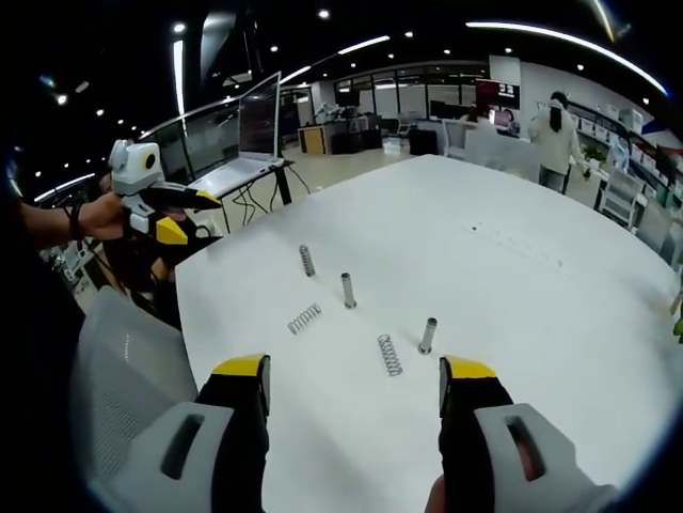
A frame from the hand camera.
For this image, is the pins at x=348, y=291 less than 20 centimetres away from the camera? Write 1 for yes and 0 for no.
0
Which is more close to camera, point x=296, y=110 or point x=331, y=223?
point x=331, y=223
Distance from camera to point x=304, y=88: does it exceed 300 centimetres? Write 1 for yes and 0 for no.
1
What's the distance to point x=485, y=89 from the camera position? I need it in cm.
197 centimetres
